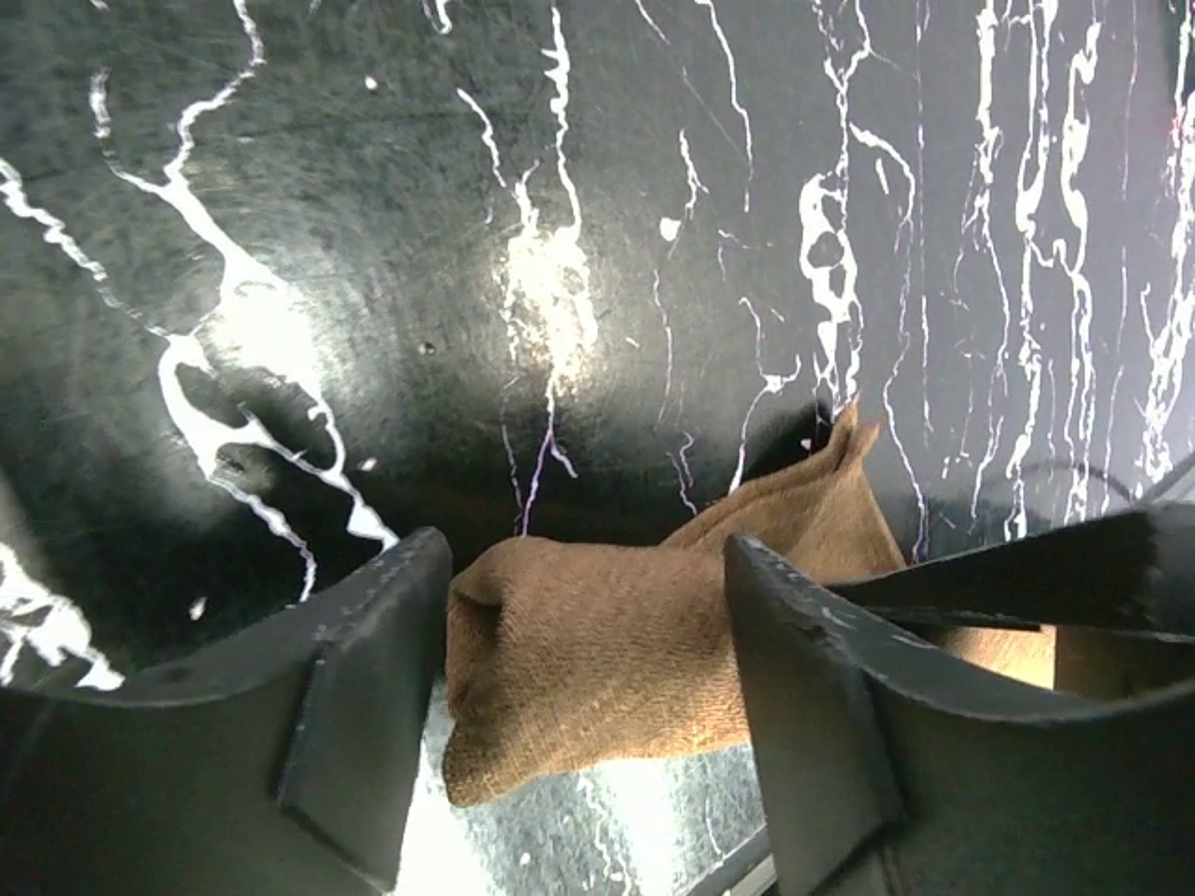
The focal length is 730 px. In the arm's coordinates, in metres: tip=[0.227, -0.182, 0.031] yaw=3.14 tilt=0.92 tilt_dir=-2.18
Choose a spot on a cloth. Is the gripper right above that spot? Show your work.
Cloth: at (590, 654)
Where the gripper would land: (563, 538)
Gap right in the picture ~ -0.007 m (as if seen from straight overhead; perspective puts the point's pixel right of the landing spot)
Gap up in the picture ~ -0.017 m
Picture right, in the arm's axes = (cos(yaw), sin(yaw)) = (cos(3.14), sin(3.14)) = (-1.000, 0.002)
Picture up, in the arm's axes = (-sin(yaw), cos(yaw)) = (-0.002, -1.000)
Move = gap right * picture right + gap up * picture up = -0.007 * (-1.000, 0.002) + (-0.017) * (-0.002, -1.000) = (0.007, 0.017) m
New position = tip + move = (0.227, -0.182) + (0.007, 0.017) = (0.234, -0.165) m
Distance to move = sqrt(0.007**2 + 0.017**2) = 0.018 m
Lined up (within 0.02 m)? 0.018 < 0.02, so yes
